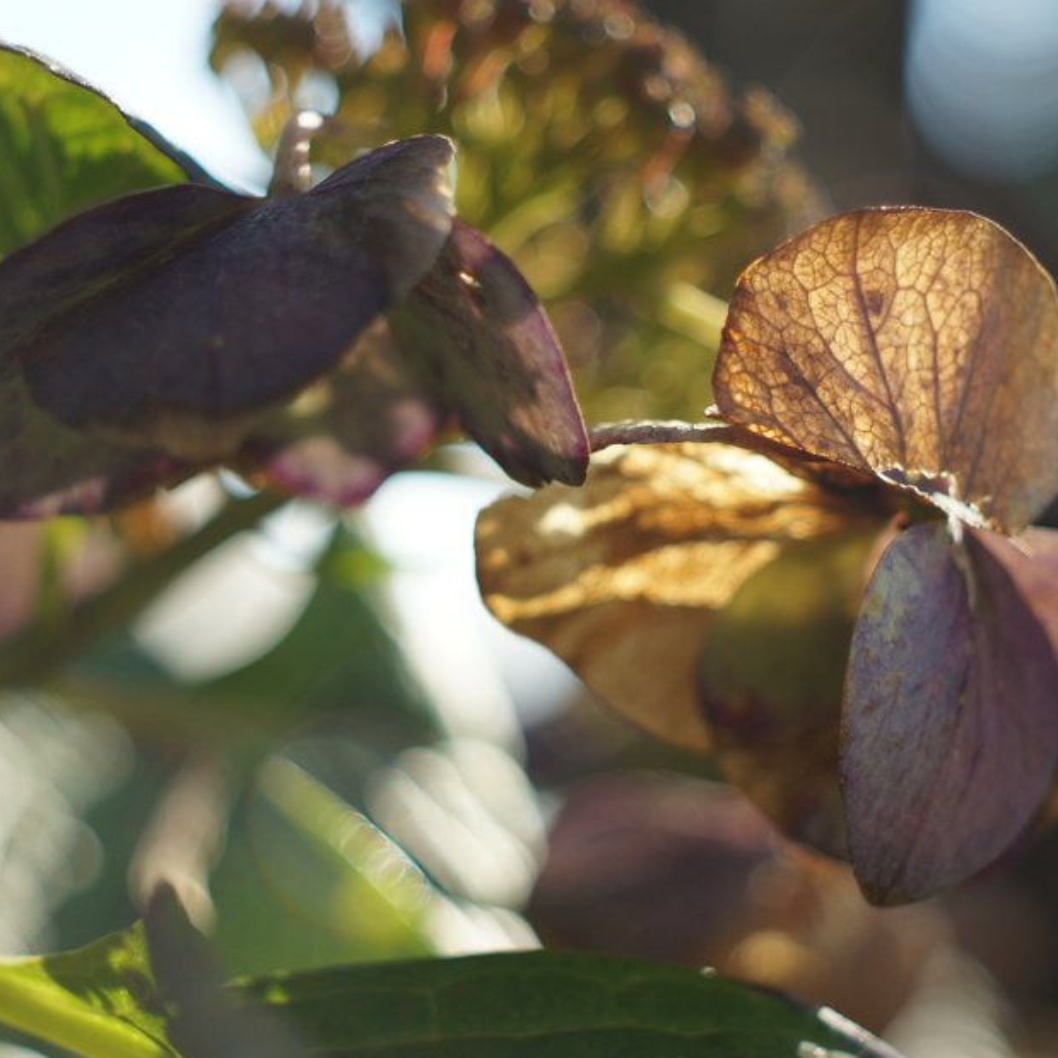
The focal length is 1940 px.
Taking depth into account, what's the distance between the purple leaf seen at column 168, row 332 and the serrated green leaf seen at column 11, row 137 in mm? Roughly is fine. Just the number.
31
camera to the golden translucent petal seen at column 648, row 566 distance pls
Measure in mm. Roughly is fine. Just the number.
104
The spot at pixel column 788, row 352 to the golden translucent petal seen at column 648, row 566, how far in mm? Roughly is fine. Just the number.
18
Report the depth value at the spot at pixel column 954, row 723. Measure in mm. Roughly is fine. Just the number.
91
